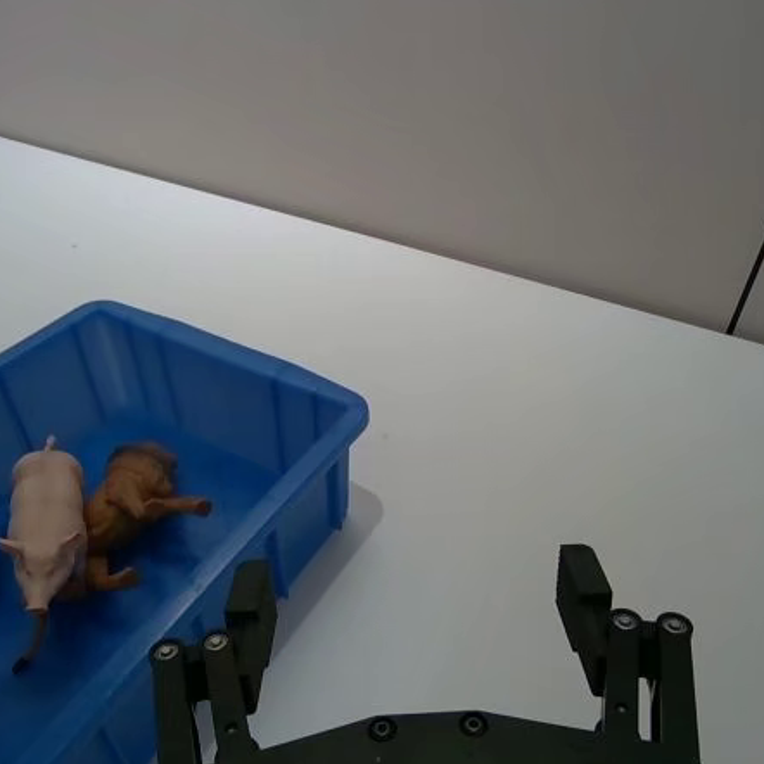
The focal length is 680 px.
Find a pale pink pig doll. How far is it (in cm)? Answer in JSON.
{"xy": [47, 536], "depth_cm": 27.0}
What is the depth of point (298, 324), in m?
0.492
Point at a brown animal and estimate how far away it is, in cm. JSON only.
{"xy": [135, 496], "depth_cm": 31.5}
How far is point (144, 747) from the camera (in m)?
0.250
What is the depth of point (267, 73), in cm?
55.8
